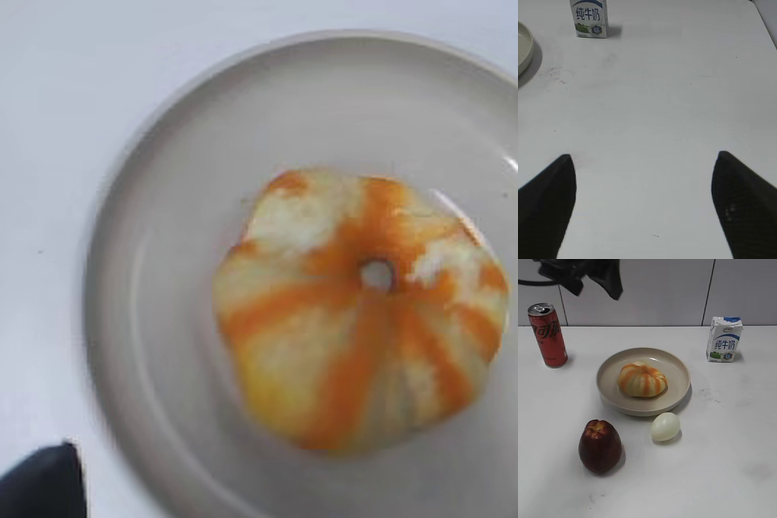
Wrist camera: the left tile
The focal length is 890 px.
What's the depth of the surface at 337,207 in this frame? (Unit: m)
approx. 0.325 m
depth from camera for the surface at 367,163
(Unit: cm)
approx. 35.1 cm
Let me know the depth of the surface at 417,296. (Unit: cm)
approx. 32.0 cm
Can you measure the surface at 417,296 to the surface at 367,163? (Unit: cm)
approx. 6.2 cm
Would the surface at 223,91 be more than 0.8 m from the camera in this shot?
no
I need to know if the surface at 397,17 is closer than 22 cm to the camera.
no
